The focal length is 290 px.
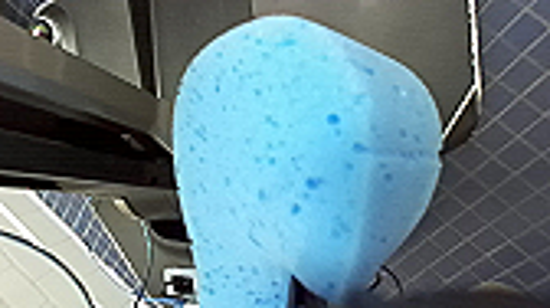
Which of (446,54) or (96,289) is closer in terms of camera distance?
(446,54)

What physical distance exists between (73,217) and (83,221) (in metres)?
0.048

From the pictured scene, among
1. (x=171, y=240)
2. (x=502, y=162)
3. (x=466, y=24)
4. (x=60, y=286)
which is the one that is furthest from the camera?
(x=60, y=286)

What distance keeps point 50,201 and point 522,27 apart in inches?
56.22

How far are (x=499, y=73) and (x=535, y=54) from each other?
5.7 centimetres

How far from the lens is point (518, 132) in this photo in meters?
0.537

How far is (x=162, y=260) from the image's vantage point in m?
0.462

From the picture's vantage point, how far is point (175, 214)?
0.354 m

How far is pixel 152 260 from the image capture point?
18.51 inches

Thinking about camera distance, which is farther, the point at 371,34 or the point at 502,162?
the point at 502,162

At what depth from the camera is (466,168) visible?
1.913ft

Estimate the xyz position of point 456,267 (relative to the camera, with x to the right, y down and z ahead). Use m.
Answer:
(0.429, 0.250, 0.642)

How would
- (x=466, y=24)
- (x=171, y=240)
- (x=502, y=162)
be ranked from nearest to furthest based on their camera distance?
(x=466, y=24) < (x=171, y=240) < (x=502, y=162)

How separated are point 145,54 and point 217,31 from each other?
12.0 cm

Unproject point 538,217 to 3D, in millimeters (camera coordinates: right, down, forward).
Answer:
(540, 122, 564)

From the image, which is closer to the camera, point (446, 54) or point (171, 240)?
point (446, 54)

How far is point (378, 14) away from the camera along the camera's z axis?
0.306 metres

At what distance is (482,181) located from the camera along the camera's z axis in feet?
1.901

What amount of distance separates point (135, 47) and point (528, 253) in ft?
2.748

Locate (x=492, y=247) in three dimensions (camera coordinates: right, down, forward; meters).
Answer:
(0.483, 0.194, 0.607)

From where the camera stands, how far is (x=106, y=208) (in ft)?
1.584

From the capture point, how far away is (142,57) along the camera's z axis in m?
0.431

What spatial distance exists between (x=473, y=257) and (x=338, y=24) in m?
0.608
